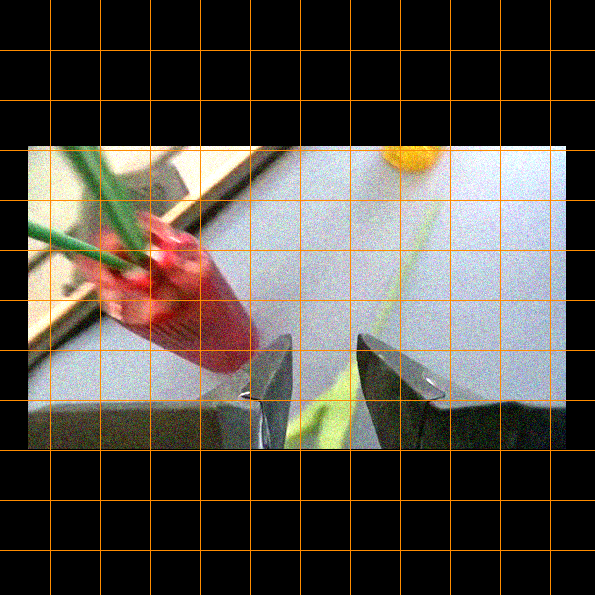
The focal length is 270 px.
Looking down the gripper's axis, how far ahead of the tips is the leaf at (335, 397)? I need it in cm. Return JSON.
{"answer_cm": 6.9}
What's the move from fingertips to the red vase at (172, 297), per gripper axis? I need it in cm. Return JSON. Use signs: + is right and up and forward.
{"right_cm": -6.3, "up_cm": 1.8, "forward_cm": 0.9}
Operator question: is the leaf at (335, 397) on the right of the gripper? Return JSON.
{"answer": true}
